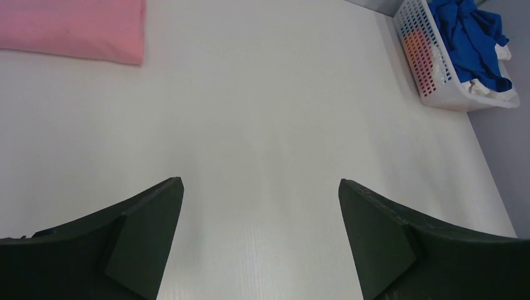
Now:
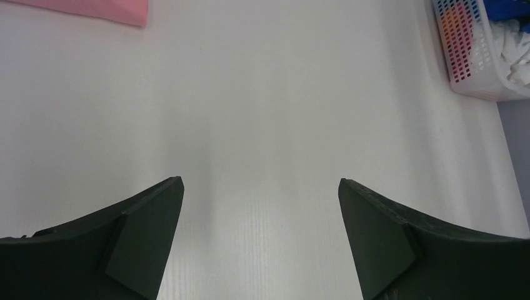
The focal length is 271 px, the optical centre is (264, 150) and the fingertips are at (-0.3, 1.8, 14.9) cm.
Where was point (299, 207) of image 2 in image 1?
[289, 215]
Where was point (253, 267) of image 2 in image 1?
[247, 271]
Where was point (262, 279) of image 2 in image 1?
[256, 282]
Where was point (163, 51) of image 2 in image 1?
[158, 84]
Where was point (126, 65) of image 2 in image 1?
[126, 97]
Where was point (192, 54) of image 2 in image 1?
[183, 85]
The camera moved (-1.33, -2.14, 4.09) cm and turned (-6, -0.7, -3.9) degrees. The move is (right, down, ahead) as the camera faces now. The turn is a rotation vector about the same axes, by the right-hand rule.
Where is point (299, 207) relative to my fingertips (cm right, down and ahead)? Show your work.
Match in image 1: (289, 215)
Lens distortion: small
With the camera's turn undone = (289, 215) rotated by (6, 0.7, 3.9) degrees = (288, 187)
Disparity in y = 187 − 207 = -20 px
Pixels from centre = 187 − 150 = 37 px
Depth = (focal length × move down − pixels from centre × move ahead) ÷ disparity = (271 × (-2.14) − 37 × 4.09) ÷ (-20) = (-579.94 − 151.33) ÷ (-20) = -731.27 ÷ (-20) = 36.6 cm
Right of the camera = (x − centre x) × depth ÷ focal length = (299 − 264) × 36.6 ÷ 271 = 4.7 cm
Down from the camera = (y − centre y) × depth ÷ focal length = (207 − 150) × 36.6 ÷ 271 = 7.7 cm
Offset = (right, down, depth) − fingertips = (4.7, 7.7, 36.6) − (-0.3, 1.8, 14.9) = (5.0, 5.9, 21.7) cm
If I closed now, would that point be between the fingertips? no
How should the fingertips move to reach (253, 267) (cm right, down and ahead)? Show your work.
Match in image 1: (247, 271)
Lens distortion: small
With the camera's turn undone = (247, 271) rotated by (6, 0.7, 3.9) degrees = (244, 237)
Disparity in y = 237 − 267 = -30 px
Pixels from centre = 237 − 150 = 87 px
Depth = (focal length × move down − pixels from centre × move ahead) ÷ disparity = (271 × (-2.14) − 87 × 4.09) ÷ (-30) = (-579.94 − 355.83) ÷ (-30) = -935.77 ÷ (-30) = 31.2 cm
Right of the camera = (x − centre x) × depth ÷ focal length = (253 − 264) × 31.2 ÷ 271 = -1.3 cm
Down from the camera = (y − centre y) × depth ÷ focal length = (267 − 150) × 31.2 ÷ 271 = 13.5 cm
Offset = (right, down, depth) − fingertips = (-1.3, 13.5, 31.2) − (-0.3, 1.8, 14.9) = (-1.0, 11.7, 16.3) cm
If I closed now, would that point be between the fingertips? no
